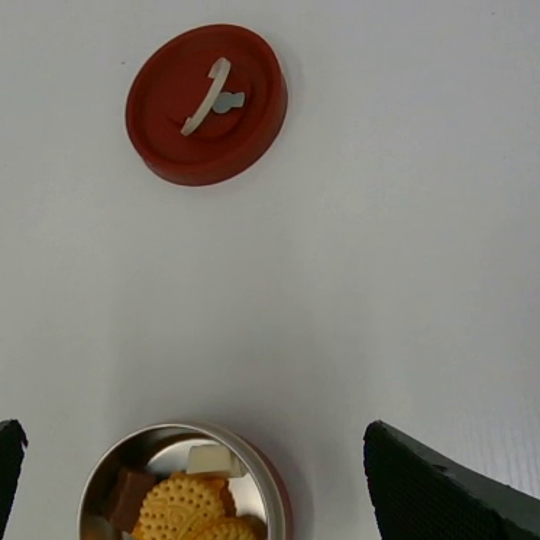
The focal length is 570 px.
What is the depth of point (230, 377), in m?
0.357
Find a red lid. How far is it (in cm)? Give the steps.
Pixel: (171, 86)
Endpoints: (135, 148), (277, 63)
Apparent span = √((277 − 135)² + (148 − 63)²) = 165 px
Physical span ≈ 11.0 cm
Distance = focal length × physical span / apparent span = 570 × 11.0 / 165 = 38.0 cm
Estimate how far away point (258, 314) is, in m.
0.360
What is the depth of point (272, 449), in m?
0.339
